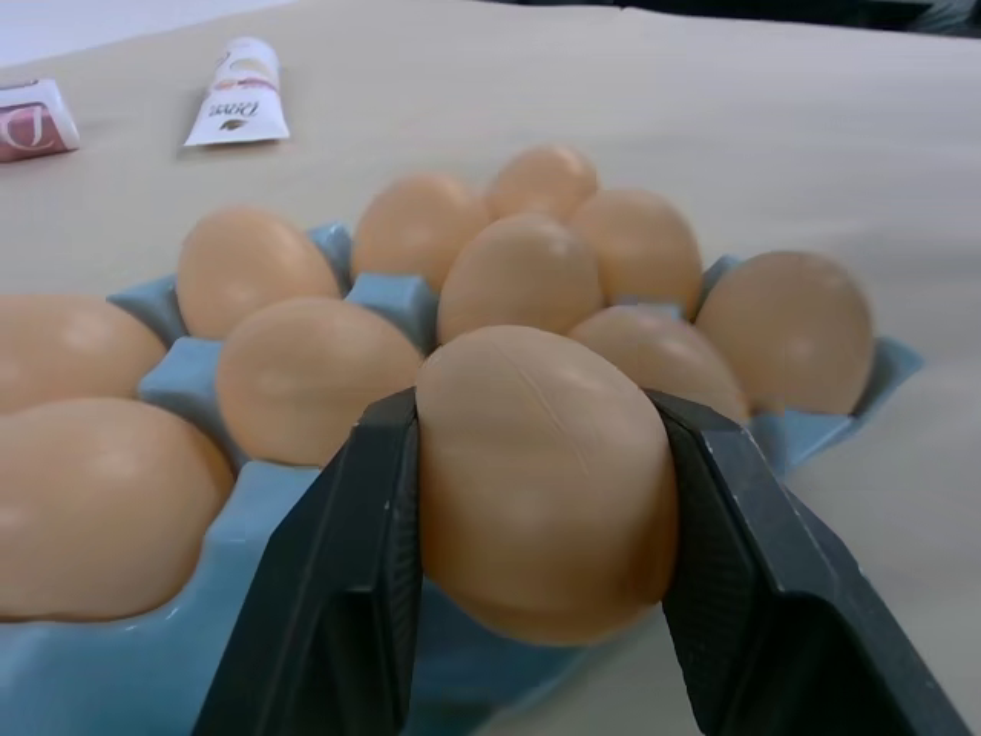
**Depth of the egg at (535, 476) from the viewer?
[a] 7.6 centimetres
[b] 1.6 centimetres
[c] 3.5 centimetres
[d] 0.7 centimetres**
[a]

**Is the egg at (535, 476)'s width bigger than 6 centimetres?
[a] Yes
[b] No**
[b]

